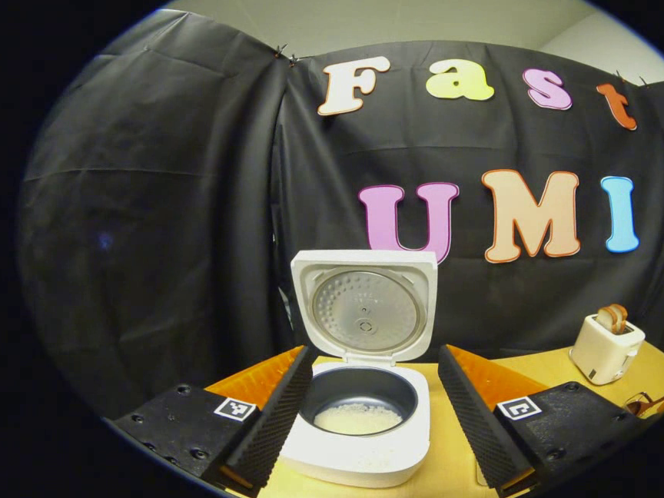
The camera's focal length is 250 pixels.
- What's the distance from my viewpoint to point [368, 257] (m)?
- Looks like 0.332 meters.
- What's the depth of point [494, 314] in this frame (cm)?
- 59.8 centimeters from the camera.
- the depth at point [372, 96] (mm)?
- Maybe 658 millimeters.
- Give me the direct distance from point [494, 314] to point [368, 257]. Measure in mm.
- Looks like 551 millimeters.
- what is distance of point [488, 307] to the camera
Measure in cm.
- Estimated at 60.4 centimeters.
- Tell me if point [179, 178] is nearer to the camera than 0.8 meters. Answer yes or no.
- Yes.
